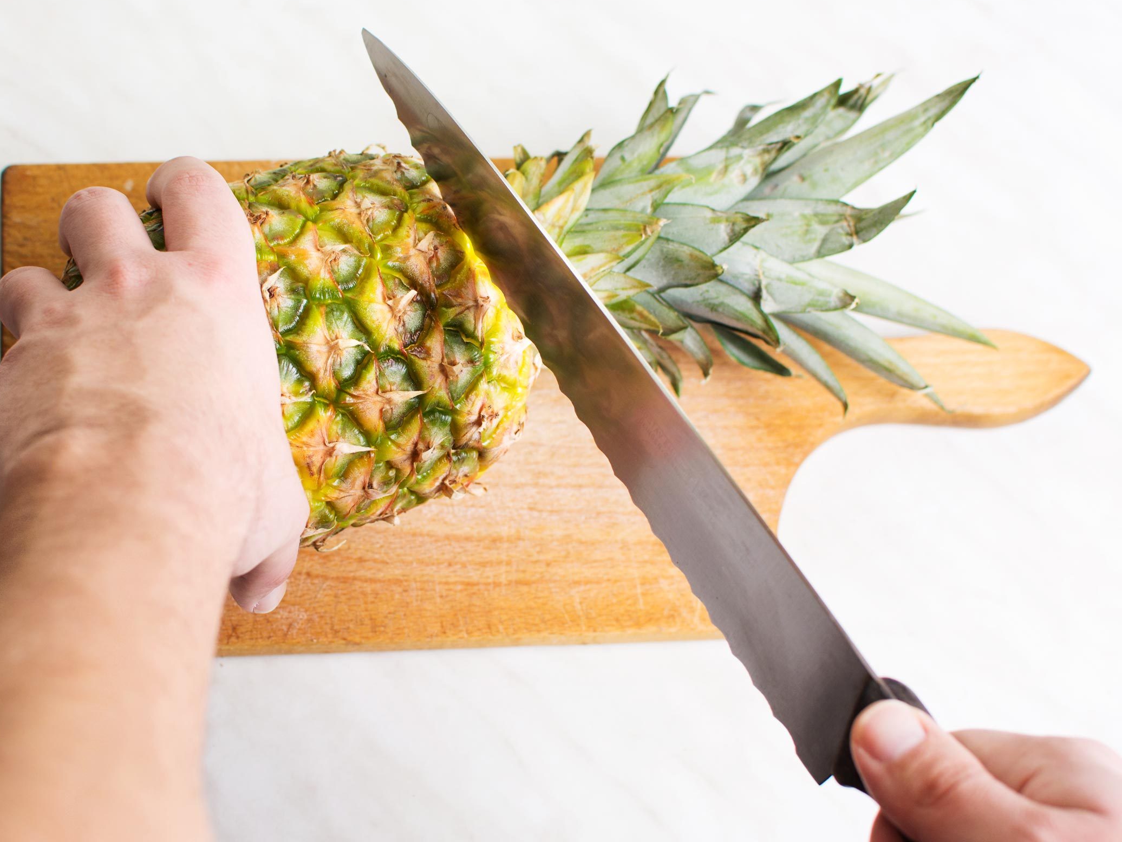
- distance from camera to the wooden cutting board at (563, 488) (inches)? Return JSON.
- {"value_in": 15}
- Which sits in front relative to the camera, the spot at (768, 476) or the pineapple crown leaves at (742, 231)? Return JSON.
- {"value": "pineapple crown leaves at (742, 231)"}
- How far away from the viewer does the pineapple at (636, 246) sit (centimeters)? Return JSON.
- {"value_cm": 29}
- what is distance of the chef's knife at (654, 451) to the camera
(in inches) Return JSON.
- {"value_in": 11}
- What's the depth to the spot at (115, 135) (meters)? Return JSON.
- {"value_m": 0.40}
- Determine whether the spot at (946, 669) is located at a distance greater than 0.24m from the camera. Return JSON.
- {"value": true}
